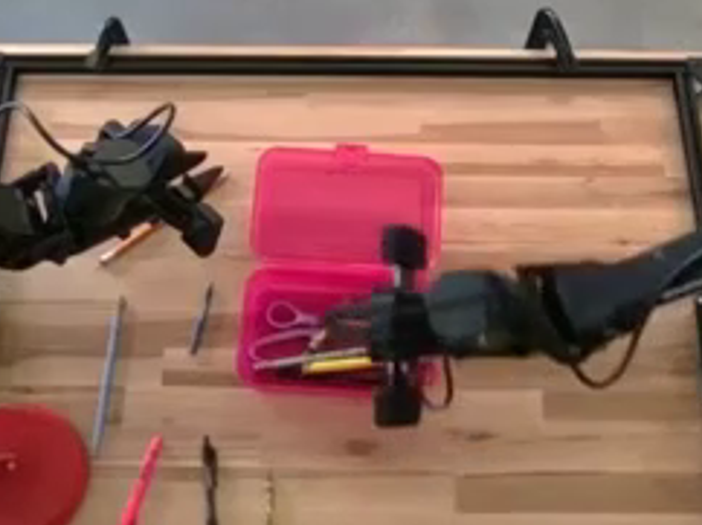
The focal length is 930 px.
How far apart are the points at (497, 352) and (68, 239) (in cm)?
41.2
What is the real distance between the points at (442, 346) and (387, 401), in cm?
7.2
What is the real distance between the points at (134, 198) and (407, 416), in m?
0.35
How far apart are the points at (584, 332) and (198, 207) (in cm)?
40.9
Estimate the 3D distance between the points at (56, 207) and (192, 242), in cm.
15.2
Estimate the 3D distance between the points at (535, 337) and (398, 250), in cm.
15.5
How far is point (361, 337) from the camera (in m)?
0.88
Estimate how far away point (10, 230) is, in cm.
84.8
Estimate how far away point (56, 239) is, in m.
0.87
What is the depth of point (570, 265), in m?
0.81
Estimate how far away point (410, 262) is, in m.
0.87
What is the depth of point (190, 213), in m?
0.96
